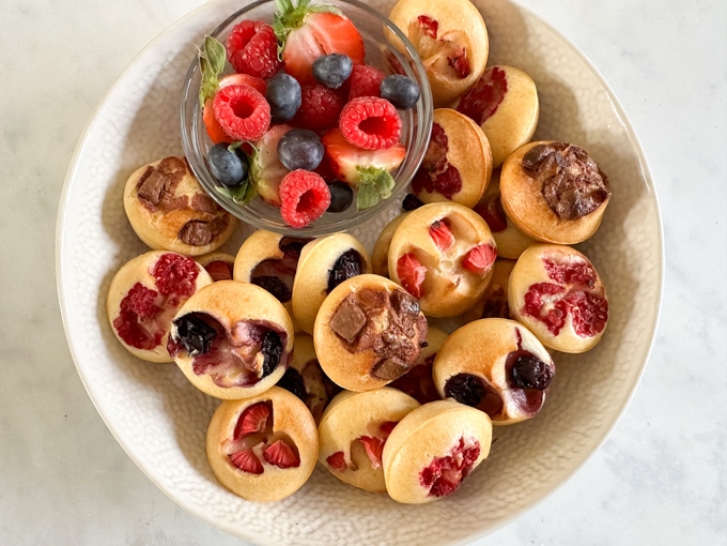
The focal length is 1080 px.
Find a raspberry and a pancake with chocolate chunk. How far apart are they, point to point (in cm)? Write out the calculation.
Raspberry: pixel (370, 123), depth ≈ 40.9 cm
Pancake with chocolate chunk: pixel (369, 333), depth ≈ 39.5 cm
Difference across the image ≈ 7.8 cm
Depth difference = 40.9 - 39.5 = 1.4 cm
Distance = sqrt(difference across the image^2 + depth difference^2) = sqrt(7.8^2 + 1.4^2) = 7.9 cm
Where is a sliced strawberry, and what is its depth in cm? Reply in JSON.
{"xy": [268, 165], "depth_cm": 41.4}
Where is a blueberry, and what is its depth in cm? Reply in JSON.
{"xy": [283, 96], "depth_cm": 40.4}
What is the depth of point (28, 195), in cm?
46.7
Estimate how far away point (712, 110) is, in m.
0.482
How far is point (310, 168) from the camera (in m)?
0.408
